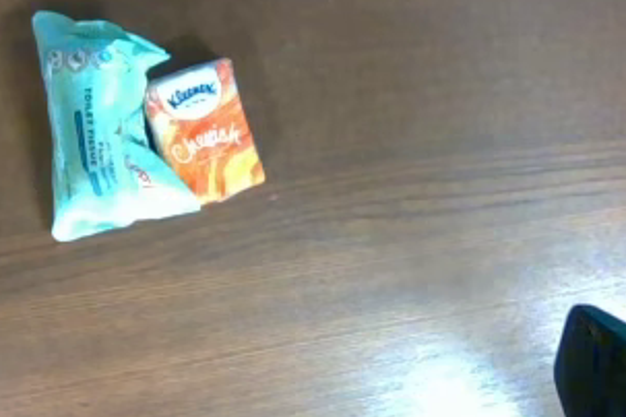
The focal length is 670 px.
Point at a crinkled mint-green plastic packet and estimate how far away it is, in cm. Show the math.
Pixel: (116, 184)
Edges: (108, 23), (126, 223)
Size in the image = sqrt((126 - 108)^2 + (223 - 23)^2) = 201 px
Physical size ≈ 10.9 cm
Distance from the camera = focal length * physical size / size in the image = 670 * 10.9 / 201 = 36.3 cm
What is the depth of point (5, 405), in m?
0.388
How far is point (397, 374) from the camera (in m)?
0.439
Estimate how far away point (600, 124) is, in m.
0.465
